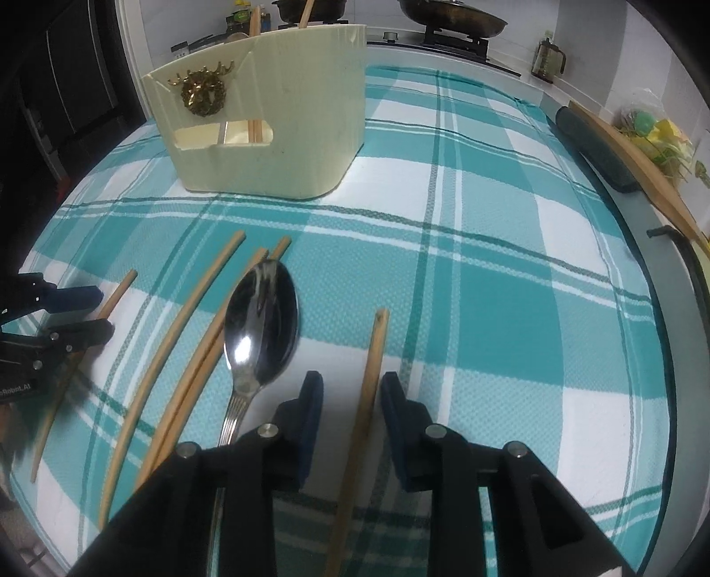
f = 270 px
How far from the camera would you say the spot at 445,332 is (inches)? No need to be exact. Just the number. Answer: 5
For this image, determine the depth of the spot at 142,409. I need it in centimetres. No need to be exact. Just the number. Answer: 11
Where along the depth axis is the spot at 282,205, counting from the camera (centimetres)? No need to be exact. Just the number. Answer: 18
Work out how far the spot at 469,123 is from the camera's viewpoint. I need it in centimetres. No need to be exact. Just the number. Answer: 27
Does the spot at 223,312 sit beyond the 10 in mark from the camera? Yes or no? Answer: no
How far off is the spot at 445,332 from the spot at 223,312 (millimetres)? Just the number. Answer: 120
